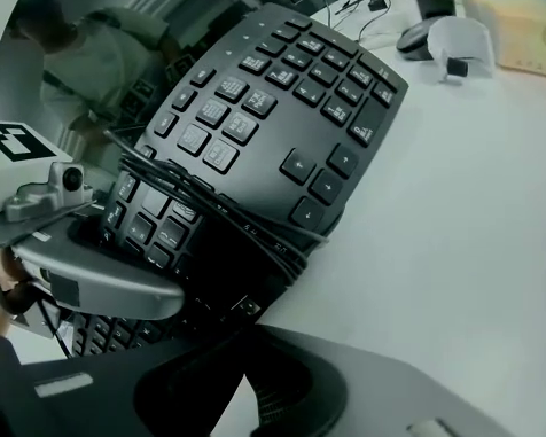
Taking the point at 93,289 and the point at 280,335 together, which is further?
the point at 280,335

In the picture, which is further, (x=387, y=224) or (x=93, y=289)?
(x=387, y=224)

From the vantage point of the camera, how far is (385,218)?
0.307 ft

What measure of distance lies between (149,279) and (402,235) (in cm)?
13.7

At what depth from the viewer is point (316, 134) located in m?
0.09

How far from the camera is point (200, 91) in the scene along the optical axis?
85 mm

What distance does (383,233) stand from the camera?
3.61 inches

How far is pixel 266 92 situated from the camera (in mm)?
86

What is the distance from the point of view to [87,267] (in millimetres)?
53

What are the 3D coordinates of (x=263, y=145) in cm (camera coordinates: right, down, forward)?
(-0.4, -3.8, 8.8)

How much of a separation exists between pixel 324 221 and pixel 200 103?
95 millimetres

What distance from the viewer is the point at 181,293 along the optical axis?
80mm

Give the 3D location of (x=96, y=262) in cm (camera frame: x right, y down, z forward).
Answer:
(-8.9, 2.0, 5.9)

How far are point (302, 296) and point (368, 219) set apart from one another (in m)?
0.06

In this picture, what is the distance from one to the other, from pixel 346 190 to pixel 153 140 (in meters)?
0.11

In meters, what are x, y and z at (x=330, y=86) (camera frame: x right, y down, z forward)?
(0.034, -0.074, 0.086)

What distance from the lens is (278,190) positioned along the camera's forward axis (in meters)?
0.09

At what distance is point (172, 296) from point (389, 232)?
0.12 m

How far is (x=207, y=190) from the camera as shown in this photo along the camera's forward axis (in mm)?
87

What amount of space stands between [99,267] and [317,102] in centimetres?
14.2
